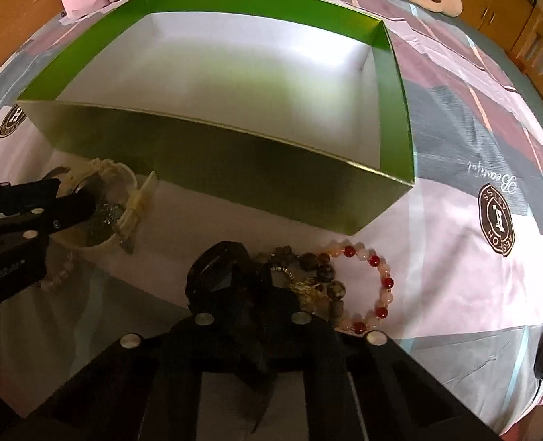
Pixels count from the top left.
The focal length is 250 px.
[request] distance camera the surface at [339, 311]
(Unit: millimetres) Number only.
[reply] 134
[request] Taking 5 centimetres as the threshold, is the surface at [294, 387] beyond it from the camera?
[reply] Yes.
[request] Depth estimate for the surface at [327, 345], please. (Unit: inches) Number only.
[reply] 3
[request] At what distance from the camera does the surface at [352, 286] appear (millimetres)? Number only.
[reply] 150
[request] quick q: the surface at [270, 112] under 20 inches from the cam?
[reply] Yes.
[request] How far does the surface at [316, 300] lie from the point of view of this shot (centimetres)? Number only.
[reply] 14
